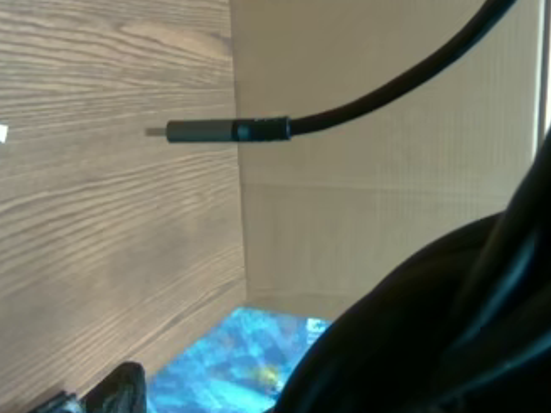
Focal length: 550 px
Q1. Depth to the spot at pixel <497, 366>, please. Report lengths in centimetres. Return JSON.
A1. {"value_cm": 8.2}

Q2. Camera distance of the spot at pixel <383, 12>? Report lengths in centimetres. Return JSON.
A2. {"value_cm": 72.8}

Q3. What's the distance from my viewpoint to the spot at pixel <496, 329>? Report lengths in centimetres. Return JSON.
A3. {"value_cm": 8.2}

